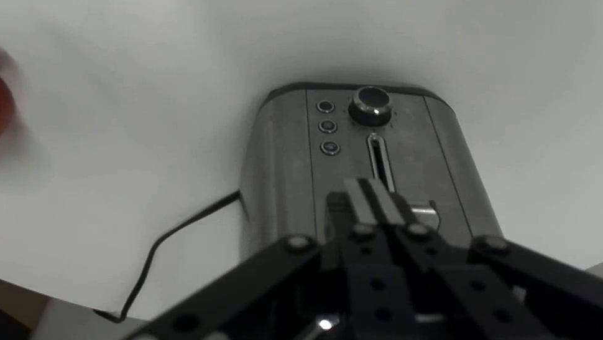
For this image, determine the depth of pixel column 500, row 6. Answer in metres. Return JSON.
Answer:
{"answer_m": 0.301}
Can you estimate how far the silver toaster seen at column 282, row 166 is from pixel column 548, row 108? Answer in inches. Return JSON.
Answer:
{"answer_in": 8.8}
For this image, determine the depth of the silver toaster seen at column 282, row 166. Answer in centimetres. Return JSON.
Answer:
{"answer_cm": 27.0}
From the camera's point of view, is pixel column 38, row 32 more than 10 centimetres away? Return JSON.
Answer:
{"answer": true}
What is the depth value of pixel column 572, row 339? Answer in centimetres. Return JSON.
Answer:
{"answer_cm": 11.0}
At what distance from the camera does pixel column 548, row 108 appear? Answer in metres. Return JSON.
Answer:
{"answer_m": 0.359}
